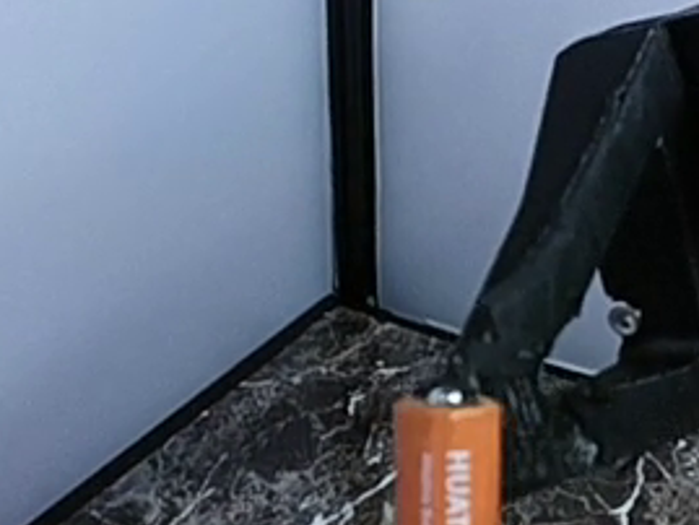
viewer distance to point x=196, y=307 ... 0.712 metres.
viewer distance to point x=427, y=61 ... 0.761 metres.
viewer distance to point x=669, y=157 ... 0.133 metres.
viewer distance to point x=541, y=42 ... 0.691 metres.
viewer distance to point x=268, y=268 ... 0.780 metres.
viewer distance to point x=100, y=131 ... 0.585 metres.
